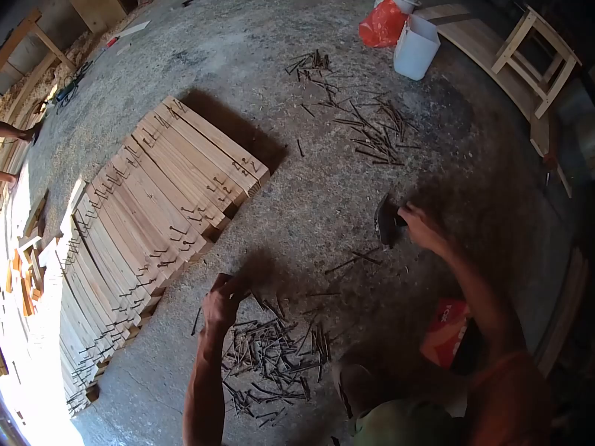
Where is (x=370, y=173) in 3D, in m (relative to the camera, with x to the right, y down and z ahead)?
(0.185, -0.125, 0.548)

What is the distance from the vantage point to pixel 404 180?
0.55 metres

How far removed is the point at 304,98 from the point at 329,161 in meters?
0.21

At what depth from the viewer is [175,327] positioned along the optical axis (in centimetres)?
48.3

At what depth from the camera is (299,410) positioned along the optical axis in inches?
17.56

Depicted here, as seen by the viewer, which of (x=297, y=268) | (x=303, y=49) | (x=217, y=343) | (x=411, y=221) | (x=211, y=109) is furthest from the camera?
(x=303, y=49)

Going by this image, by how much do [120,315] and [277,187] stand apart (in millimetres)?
541

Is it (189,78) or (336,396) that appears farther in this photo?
(189,78)

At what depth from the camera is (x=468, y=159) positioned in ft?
1.86

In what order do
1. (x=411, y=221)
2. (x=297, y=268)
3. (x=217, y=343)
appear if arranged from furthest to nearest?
1. (x=297, y=268)
2. (x=411, y=221)
3. (x=217, y=343)

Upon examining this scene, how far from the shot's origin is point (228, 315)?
42.5cm

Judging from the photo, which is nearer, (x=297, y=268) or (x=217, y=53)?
(x=297, y=268)

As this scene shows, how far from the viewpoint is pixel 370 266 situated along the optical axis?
19.89 inches

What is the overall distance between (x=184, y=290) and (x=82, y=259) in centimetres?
39.2

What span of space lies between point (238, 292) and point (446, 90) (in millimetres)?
975

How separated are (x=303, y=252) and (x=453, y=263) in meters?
0.33

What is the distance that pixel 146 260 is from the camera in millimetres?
461

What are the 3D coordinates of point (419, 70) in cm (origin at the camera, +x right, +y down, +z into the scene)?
(41.9, -51.3, 56.0)

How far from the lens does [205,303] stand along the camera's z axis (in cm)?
42.7

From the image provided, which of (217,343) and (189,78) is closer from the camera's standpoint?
(217,343)

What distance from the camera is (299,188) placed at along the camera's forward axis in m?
0.54

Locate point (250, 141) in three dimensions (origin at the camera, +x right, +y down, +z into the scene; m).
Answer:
(-0.121, -0.210, 0.558)

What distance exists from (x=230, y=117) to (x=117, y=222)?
0.43 m
